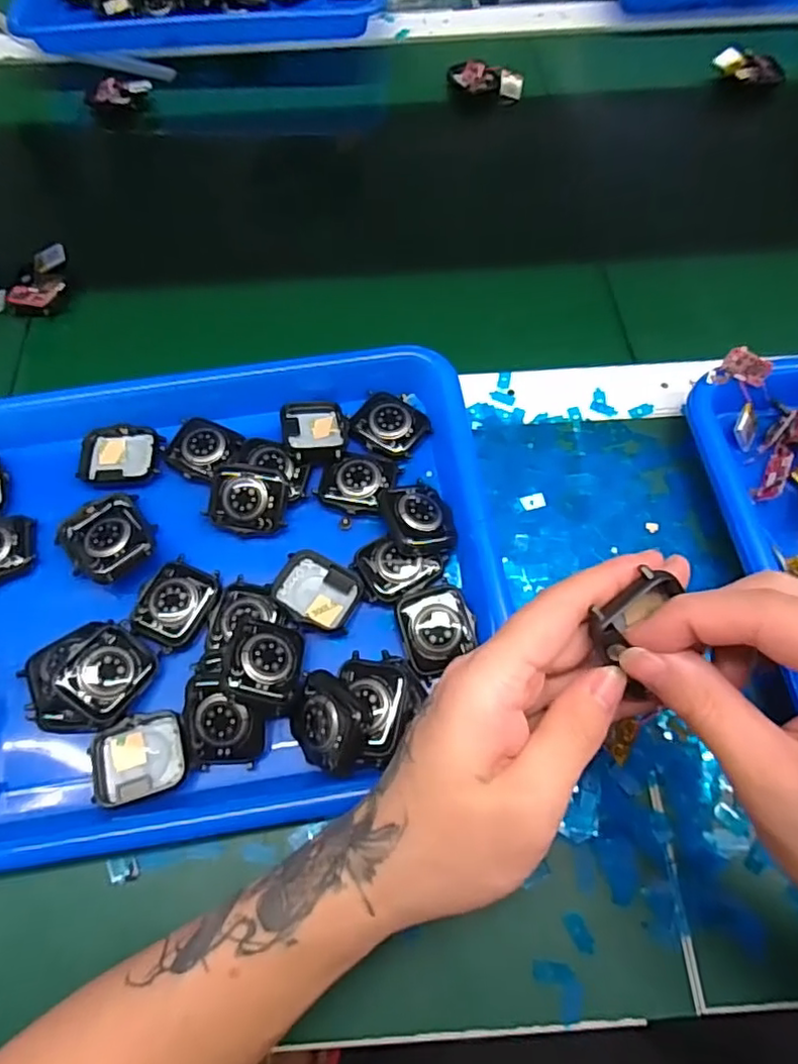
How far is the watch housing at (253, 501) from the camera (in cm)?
34.1
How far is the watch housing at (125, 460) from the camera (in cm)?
36.0
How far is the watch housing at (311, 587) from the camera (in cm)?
32.4
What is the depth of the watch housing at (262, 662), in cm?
29.6
